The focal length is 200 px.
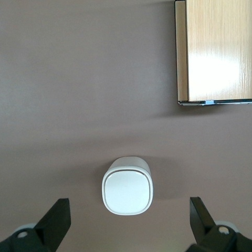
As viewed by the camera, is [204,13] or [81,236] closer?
[204,13]

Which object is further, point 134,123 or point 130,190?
point 134,123

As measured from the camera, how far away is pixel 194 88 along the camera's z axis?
466mm

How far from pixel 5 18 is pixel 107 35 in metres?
0.312

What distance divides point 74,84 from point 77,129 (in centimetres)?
14.2

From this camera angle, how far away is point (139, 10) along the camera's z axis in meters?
0.605

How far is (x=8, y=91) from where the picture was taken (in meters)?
0.666

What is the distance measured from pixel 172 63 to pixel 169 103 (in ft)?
0.397

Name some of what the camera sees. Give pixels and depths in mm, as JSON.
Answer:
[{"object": "trash can", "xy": [127, 185], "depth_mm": 526}]

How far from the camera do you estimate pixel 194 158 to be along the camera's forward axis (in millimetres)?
639

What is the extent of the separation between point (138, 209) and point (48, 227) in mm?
458

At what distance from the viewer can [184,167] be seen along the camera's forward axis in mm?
645

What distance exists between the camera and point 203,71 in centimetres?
46.1

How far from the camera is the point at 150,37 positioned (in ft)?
2.003

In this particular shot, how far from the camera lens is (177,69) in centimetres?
60.7

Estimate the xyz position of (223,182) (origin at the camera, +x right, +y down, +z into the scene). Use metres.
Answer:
(0.321, 0.187, 0.639)

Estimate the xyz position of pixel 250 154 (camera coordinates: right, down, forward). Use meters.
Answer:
(0.404, 0.092, 0.621)

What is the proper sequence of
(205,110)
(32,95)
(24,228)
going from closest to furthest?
(24,228) < (205,110) < (32,95)
